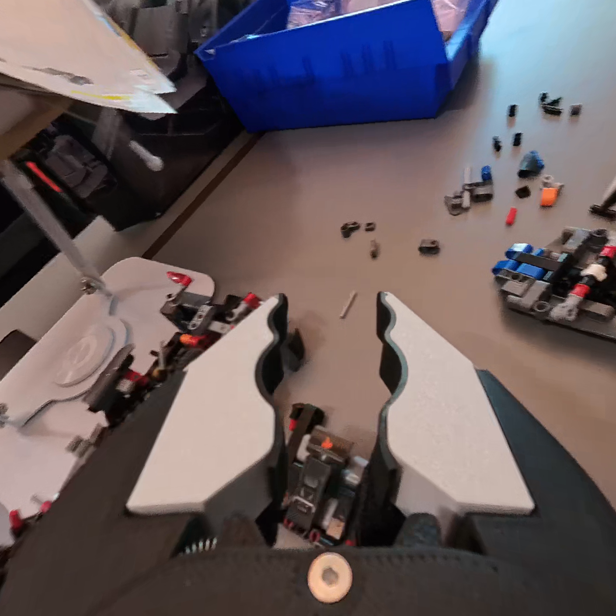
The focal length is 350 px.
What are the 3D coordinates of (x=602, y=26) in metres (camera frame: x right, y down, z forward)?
(0.311, -0.291, 0.369)

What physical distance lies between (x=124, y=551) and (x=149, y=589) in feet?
0.036

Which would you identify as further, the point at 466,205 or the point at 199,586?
the point at 466,205

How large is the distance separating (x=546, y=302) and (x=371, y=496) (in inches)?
5.57

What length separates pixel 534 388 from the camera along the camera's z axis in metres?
0.181

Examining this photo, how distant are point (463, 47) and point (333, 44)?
0.126m

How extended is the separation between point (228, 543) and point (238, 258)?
1.019 feet

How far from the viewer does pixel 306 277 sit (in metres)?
0.300

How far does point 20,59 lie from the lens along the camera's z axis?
0.246 m

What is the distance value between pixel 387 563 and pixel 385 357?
6.1cm

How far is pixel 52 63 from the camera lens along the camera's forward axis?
0.257 metres

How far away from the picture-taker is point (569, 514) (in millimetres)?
55

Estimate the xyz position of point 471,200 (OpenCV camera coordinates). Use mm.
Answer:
(135, -86, 285)

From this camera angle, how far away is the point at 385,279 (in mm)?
267

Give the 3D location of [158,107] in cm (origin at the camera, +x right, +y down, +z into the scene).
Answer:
(-10.4, -14.2, 27.4)

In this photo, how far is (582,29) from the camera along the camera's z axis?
14.91 inches

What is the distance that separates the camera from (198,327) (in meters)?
0.259

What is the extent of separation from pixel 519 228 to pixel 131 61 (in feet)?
1.059

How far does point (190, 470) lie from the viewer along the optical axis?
67 mm

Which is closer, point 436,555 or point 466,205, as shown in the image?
point 436,555
